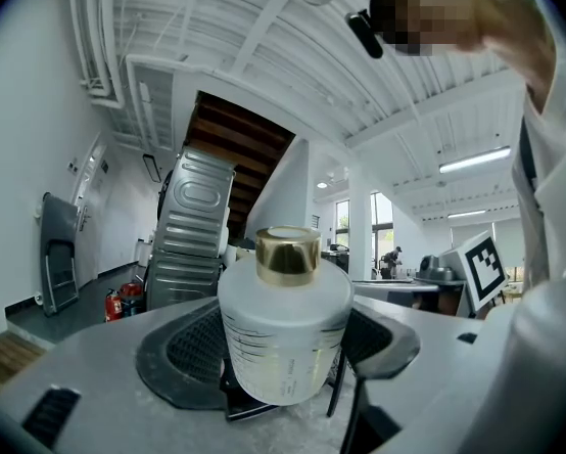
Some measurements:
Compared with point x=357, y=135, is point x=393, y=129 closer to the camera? Yes
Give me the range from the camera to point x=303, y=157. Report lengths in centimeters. 182
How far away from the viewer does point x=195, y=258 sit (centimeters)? 103
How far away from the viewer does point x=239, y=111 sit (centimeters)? 151
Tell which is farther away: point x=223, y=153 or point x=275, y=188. point x=275, y=188
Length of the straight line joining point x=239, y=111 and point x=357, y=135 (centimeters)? 153
